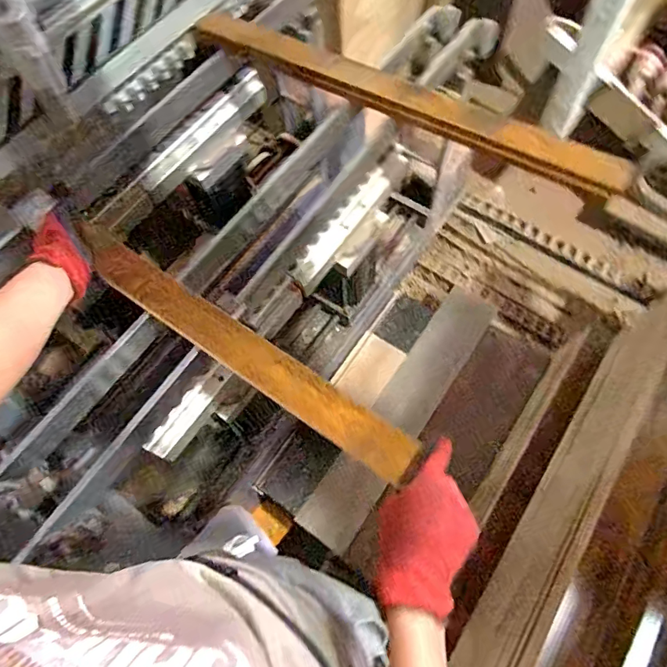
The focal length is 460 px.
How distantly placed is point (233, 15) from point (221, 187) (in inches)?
12.49

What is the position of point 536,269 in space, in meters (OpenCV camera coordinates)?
(0.670, -0.212, 1.513)

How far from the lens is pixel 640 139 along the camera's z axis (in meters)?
1.465

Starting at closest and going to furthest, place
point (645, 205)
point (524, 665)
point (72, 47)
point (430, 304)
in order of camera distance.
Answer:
point (524, 665) → point (72, 47) → point (430, 304) → point (645, 205)

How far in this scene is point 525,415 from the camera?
106.1 cm

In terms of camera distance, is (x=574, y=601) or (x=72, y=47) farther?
(x=72, y=47)

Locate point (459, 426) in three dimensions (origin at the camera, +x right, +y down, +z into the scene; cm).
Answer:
(30.7, 22.7, 111.9)

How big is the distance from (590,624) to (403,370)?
69.1cm

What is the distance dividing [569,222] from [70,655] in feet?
6.123

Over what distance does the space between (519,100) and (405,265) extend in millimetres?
1012

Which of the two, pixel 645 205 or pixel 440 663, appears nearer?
pixel 440 663

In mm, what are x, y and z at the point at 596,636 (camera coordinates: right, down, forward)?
(308, 355, 537)

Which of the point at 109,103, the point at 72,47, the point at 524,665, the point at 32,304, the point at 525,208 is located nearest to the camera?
the point at 32,304

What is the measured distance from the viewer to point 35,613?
0.273 metres

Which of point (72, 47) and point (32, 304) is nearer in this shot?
point (32, 304)

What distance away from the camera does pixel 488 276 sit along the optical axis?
1.513m

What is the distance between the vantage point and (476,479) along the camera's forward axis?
1.046 m

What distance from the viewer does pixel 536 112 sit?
1752 millimetres

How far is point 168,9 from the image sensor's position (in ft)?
2.430

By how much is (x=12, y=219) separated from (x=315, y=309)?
59.7 cm

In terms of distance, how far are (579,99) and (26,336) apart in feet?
4.711

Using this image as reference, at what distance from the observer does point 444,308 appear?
1.239 m

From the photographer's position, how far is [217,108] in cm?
92.0
